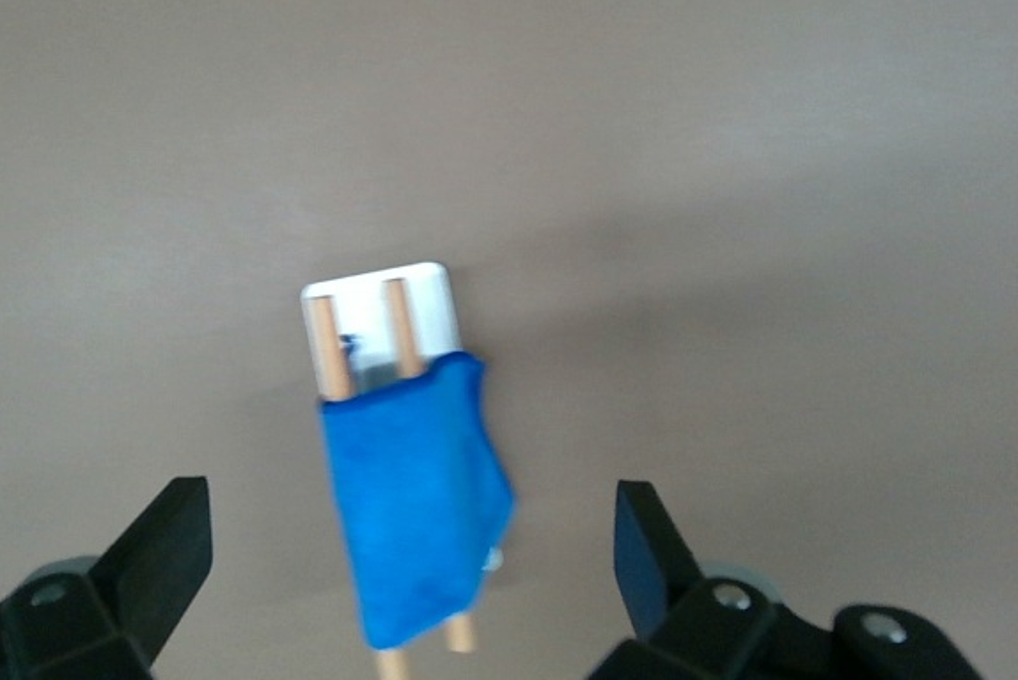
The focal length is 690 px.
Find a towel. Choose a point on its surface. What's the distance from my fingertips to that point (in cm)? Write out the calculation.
Where the fingertips would meet: pixel (412, 521), depth: about 16.4 cm
Towel: pixel (424, 498), depth: about 40.9 cm
Ahead = object depth - fingertip depth = 40.9 - 16.4 = 24.5 cm
Right of the fingertips: about -0.8 cm
Down from the fingertips: about 7.9 cm
Straight-line distance = sqrt(ahead^2 + right^2 + down^2) = sqrt(24.5^2 + (-0.8)^2 + 7.9^2) = 25.8 cm
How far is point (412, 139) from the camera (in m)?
0.518
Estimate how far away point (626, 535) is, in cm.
13.9
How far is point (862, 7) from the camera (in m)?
0.522
